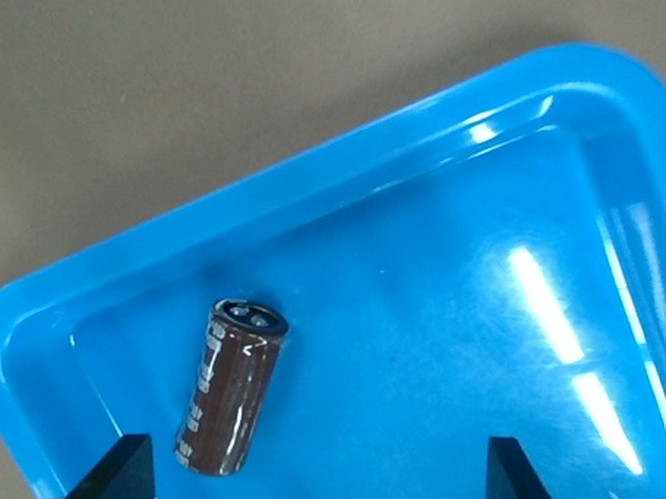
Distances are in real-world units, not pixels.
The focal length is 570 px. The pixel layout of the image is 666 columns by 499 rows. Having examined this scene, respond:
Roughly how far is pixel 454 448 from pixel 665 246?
11.1 cm

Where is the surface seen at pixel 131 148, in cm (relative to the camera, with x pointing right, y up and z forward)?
(-7.7, 3.9, 22.1)

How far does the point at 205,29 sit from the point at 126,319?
0.117 m

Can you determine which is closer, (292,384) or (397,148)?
(397,148)

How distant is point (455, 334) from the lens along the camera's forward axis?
0.218 metres

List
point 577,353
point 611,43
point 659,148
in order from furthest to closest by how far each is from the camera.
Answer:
point 577,353
point 611,43
point 659,148

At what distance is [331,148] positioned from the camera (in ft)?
0.591

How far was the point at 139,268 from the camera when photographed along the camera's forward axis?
0.196 metres

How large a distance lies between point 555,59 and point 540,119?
0.103 ft

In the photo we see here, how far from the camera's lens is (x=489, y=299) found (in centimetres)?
21.4

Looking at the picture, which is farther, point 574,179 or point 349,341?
point 349,341

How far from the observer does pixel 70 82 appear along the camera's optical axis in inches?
8.62

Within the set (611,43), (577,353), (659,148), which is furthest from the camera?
(577,353)

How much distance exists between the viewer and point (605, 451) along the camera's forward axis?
221mm

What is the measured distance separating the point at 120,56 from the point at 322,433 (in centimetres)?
16.7

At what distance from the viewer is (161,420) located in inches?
9.46

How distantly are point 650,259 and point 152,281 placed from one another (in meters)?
0.184

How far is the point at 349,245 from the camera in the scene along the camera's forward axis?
0.216 metres

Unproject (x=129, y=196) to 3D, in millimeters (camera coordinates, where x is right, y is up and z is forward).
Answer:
(-79, 21, 225)

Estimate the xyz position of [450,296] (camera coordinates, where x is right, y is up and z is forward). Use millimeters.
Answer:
(45, -18, 215)

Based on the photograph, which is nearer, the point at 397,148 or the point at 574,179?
the point at 397,148

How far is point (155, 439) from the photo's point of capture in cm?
24.2

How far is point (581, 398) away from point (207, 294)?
6.02 inches
